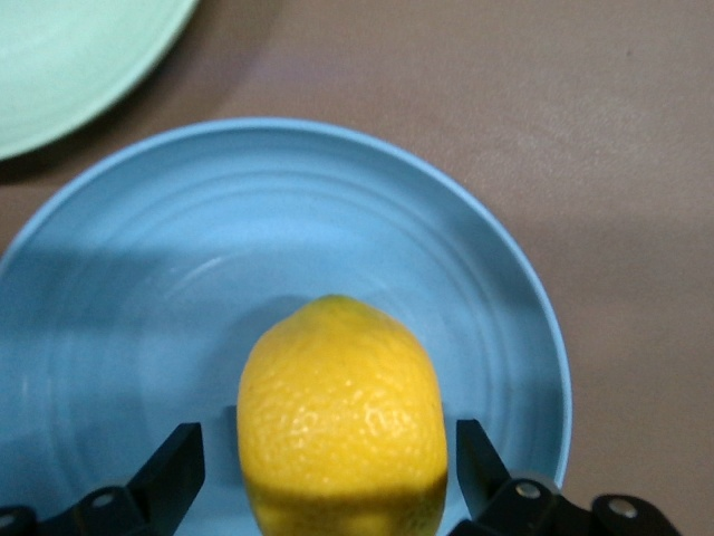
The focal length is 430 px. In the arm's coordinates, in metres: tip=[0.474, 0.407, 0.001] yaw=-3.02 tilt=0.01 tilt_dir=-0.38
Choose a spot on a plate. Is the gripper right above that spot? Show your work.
Plate: at (145, 279)
Spot straight below the gripper: (331, 427)
Error right in the picture ≈ -0.062 m
Error up in the picture ≈ 0.059 m
Picture right, in the arm's axes = (cos(yaw), sin(yaw)) = (cos(-3.02), sin(-3.02)) = (-0.993, -0.121)
Picture up, in the arm's axes = (-sin(yaw), cos(yaw)) = (0.121, -0.993)
Move = error right * picture right + error up * picture up = -0.062 * (-0.993, -0.121) + 0.059 * (0.121, -0.993) = (0.069, -0.051) m
New position = tip + move = (0.474, 0.407) + (0.069, -0.051) = (0.543, 0.356) m
Length of the move = sqrt(0.069^2 + (-0.051)^2) = 0.086 m
Lined up (within 0.02 m)? 0.086 >= 0.02, so no
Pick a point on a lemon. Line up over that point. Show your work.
Lemon: at (343, 436)
Spot straight below the gripper: (331, 427)
Error right in the picture ≈ 0.006 m
Error up in the picture ≈ 0.024 m (measured in the arm's xy plane; from this camera angle, the point appears below the landing spot)
Picture right, in the arm's axes = (cos(yaw), sin(yaw)) = (cos(-3.02), sin(-3.02)) = (-0.993, -0.121)
Picture up, in the arm's axes = (-sin(yaw), cos(yaw)) = (0.121, -0.993)
Move = error right * picture right + error up * picture up = 0.006 * (-0.993, -0.121) + 0.024 * (0.121, -0.993) = (-0.003, -0.025) m
New position = tip + move = (0.474, 0.407) + (-0.003, -0.025) = (0.471, 0.382) m
Length of the move = sqrt((-0.003)^2 + (-0.025)^2) = 0.025 m
Lined up already (within 0.02 m)? 0.025 >= 0.02, so no
